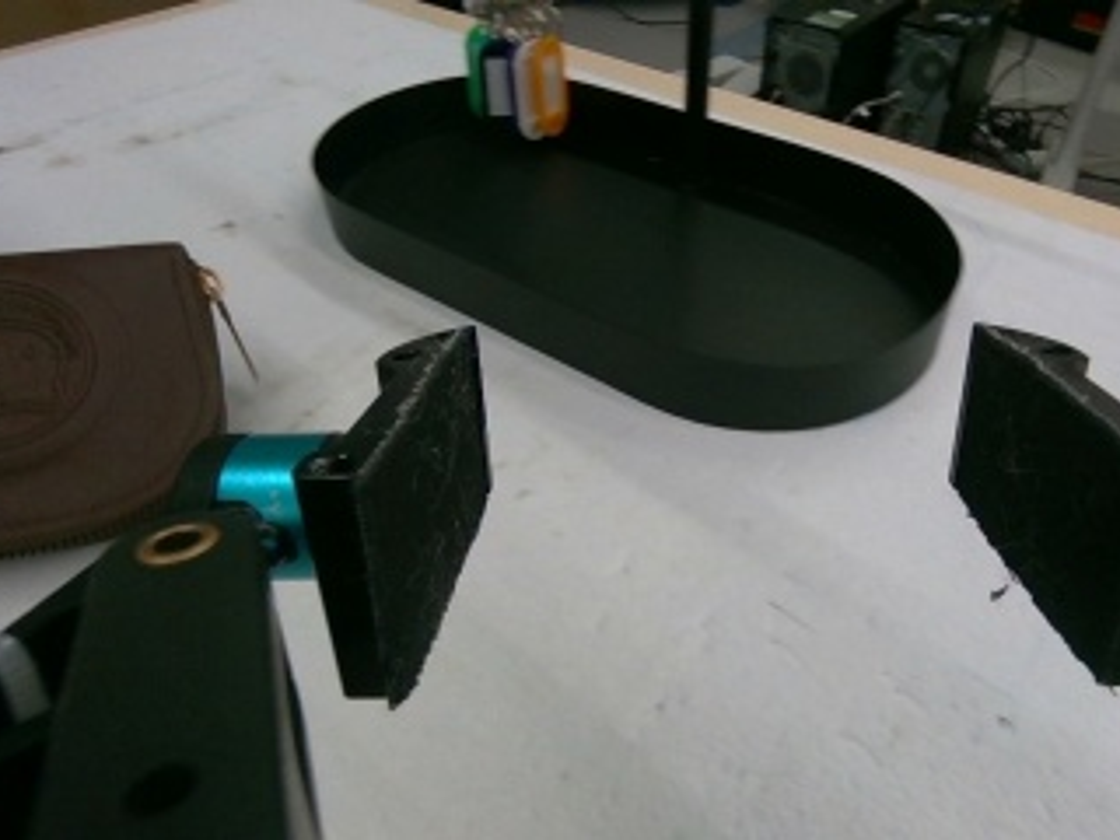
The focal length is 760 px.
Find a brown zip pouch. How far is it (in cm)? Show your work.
Pixel: (71, 376)
Edge pixels: (71, 253), (71, 544)
Span in pixels = 544 - 253 = 291 px
True span ≈ 9.1 cm
Depth = focal length · true span / span in pixels = 760 · 9.1 / 291 = 23.8 cm
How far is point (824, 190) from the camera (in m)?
0.344
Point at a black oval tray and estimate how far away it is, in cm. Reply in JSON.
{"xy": [729, 281], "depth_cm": 32.1}
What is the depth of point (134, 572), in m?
0.064
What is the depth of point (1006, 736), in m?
0.186
